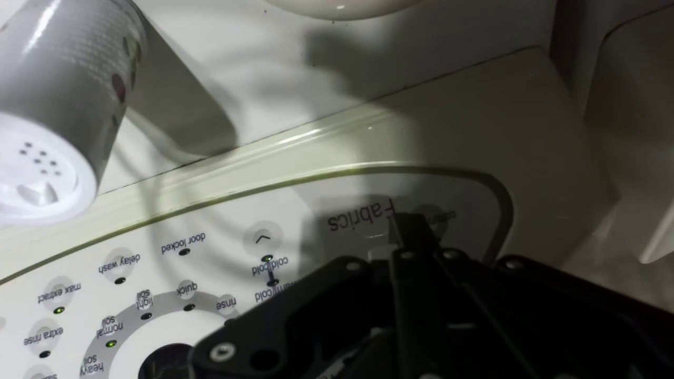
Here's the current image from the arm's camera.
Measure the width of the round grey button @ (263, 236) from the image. 0.021 meters
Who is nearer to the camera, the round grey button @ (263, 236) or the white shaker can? the white shaker can
